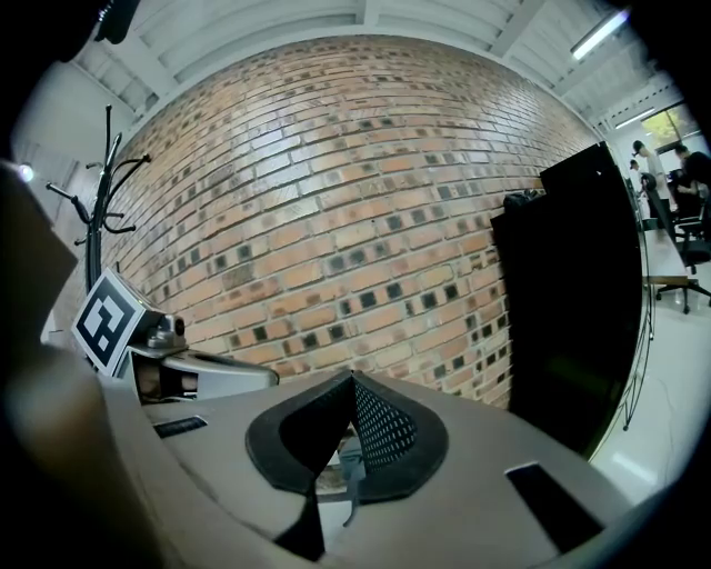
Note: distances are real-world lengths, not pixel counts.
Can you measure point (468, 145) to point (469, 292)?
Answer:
55.2cm
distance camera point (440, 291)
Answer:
46.2cm
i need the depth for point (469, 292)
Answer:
46.6cm
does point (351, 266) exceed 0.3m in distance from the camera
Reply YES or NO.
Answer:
YES
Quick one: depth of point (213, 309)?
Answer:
43.5cm
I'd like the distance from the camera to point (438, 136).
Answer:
44.9cm
